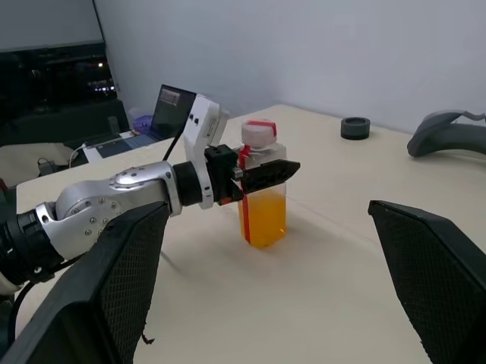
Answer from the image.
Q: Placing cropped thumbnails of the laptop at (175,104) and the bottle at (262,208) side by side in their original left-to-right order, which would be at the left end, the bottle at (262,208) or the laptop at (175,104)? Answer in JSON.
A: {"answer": "the laptop"}
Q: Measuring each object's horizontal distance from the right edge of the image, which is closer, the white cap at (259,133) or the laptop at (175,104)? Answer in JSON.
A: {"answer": "the white cap"}
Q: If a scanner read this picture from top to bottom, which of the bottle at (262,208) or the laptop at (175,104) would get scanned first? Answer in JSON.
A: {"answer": "the laptop"}
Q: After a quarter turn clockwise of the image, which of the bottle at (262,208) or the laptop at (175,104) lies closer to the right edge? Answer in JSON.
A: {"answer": "the laptop"}
